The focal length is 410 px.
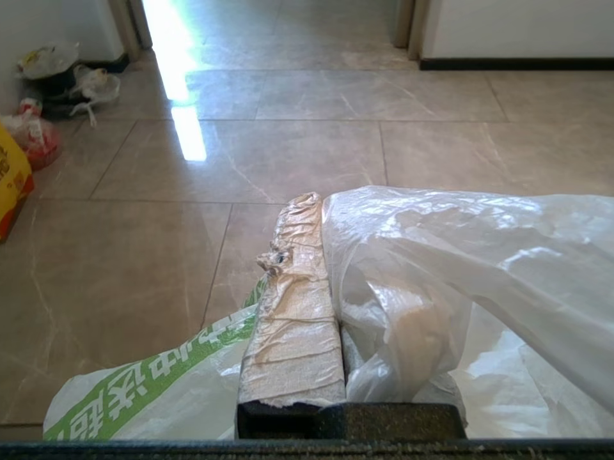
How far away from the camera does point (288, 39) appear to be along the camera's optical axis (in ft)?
6.06

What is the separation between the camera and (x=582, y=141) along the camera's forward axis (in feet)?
4.18

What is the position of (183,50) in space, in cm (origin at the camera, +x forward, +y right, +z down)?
(178.8, -54.7, -79.1)

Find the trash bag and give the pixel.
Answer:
(492, 282)

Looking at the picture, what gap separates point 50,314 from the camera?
2.795 feet

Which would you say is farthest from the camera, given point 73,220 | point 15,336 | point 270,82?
point 270,82

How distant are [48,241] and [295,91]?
95.8 cm

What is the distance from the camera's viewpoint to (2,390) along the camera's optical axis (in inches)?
29.09

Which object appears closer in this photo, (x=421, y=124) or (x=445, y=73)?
(x=421, y=124)

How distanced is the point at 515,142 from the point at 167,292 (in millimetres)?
1087

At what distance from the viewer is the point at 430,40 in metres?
1.53

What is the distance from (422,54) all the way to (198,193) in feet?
3.41

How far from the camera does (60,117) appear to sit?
1.39m

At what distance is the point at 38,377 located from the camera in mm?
755

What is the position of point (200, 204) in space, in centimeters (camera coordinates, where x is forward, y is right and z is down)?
(109.1, -28.7, -6.9)

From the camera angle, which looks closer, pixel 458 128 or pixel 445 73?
pixel 458 128

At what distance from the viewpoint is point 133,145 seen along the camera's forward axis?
4.207 feet

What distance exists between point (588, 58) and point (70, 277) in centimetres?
185.9
